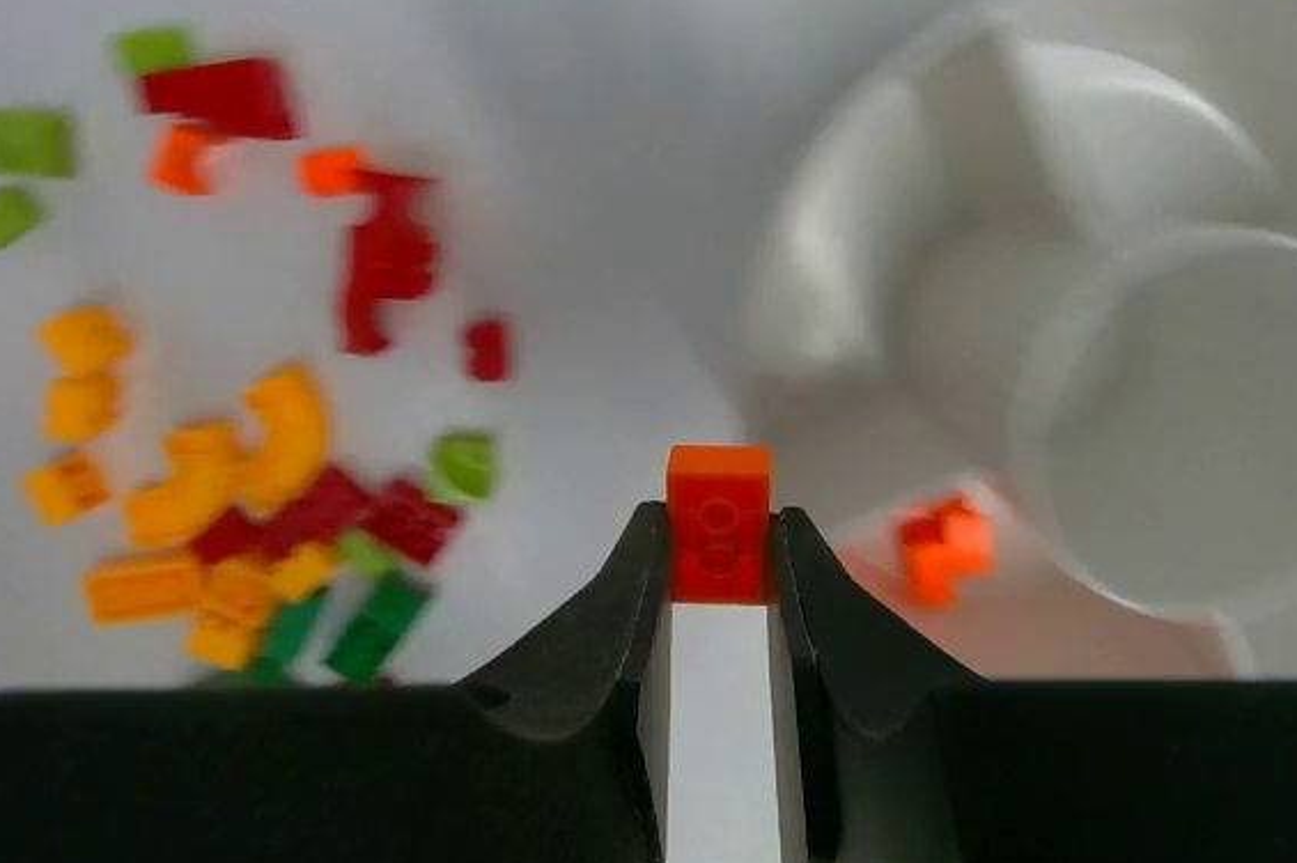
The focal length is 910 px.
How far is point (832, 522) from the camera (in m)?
0.170
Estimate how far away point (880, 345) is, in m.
0.244
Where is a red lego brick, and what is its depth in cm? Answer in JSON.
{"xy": [715, 483], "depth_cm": 13.7}
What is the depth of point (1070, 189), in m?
0.155
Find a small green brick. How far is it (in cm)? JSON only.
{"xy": [30, 143], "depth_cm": 23.1}
